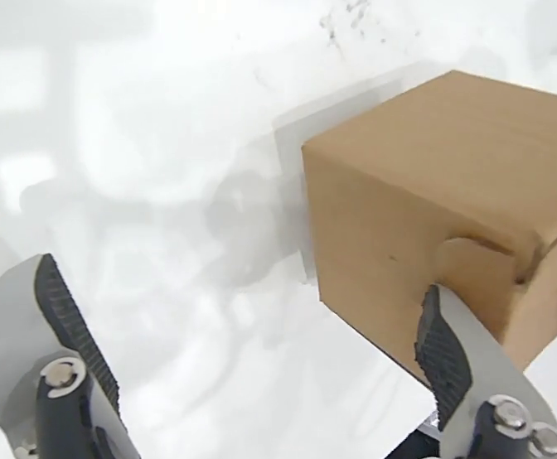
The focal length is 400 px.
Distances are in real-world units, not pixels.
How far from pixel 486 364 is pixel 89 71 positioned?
139mm

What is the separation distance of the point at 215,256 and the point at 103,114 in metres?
0.07

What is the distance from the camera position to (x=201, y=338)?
17.7 cm

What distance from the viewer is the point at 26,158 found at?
0.12m

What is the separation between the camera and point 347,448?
0.26 meters

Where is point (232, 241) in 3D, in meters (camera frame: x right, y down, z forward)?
(-0.019, 0.005, 0.168)

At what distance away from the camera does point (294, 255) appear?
7.33 inches

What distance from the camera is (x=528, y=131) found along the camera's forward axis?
0.13 metres

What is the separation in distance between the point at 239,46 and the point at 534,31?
165 millimetres

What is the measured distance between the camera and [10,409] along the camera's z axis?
0.269 feet

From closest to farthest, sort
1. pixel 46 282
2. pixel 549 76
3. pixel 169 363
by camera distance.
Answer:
pixel 46 282 → pixel 169 363 → pixel 549 76

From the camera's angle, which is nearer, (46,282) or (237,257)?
(46,282)

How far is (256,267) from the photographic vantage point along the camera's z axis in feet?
0.58

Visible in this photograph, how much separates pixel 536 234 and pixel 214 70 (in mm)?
112

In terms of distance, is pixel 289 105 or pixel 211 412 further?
pixel 211 412

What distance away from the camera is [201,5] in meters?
0.13

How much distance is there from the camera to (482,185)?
0.11 metres

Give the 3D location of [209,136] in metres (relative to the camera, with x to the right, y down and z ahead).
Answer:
(-0.025, -0.034, 0.149)

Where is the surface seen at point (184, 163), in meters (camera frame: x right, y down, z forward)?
(-0.035, -0.024, 0.148)

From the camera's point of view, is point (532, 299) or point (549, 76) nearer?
point (532, 299)

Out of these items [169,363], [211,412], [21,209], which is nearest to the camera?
[21,209]

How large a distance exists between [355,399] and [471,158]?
0.18 meters
